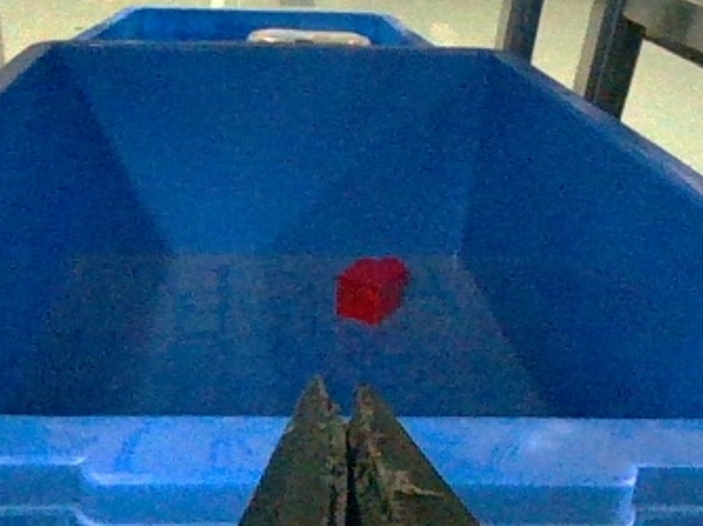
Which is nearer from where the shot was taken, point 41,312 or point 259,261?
point 41,312

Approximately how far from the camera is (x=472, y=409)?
51.1cm

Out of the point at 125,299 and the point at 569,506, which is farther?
the point at 125,299

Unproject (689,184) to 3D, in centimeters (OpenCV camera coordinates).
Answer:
(14.1, -3.4, 37.0)

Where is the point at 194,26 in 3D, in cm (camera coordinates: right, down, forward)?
(-19.2, -29.1, 100.7)

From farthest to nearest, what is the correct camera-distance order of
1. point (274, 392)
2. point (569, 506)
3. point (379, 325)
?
1. point (379, 325)
2. point (274, 392)
3. point (569, 506)

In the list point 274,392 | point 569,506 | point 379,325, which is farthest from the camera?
point 379,325

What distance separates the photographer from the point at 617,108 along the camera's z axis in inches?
40.79

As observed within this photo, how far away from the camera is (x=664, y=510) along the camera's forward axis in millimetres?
198

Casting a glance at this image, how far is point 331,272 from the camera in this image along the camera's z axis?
0.660m

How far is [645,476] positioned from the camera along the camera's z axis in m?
0.196

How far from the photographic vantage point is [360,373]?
53.9 cm

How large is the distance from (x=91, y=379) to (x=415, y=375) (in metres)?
0.200

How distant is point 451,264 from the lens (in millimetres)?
684

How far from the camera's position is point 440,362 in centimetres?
55.5

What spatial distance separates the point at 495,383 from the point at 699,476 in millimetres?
341

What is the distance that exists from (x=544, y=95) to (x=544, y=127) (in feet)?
0.067

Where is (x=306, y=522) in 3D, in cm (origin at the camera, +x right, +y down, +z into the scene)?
(-0.4, 2.3, 7.6)

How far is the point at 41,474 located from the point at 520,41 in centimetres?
95.2

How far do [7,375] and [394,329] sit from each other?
10.13 inches

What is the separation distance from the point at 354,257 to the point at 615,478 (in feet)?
1.640

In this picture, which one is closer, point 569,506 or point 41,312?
point 569,506

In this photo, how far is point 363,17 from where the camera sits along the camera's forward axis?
1028 millimetres
